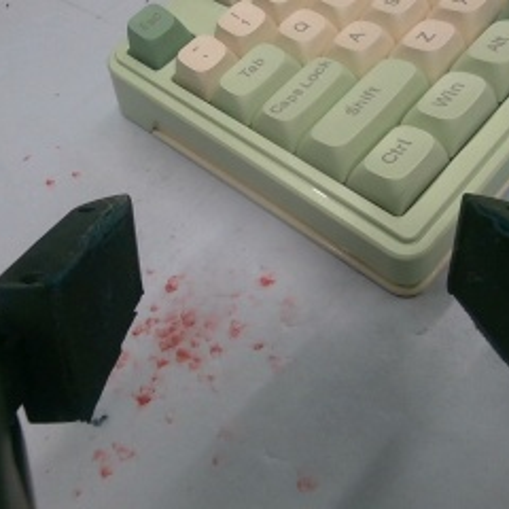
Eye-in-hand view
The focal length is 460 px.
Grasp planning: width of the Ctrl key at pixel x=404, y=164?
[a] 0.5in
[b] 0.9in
b
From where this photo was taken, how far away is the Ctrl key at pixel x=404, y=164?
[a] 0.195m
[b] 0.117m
b
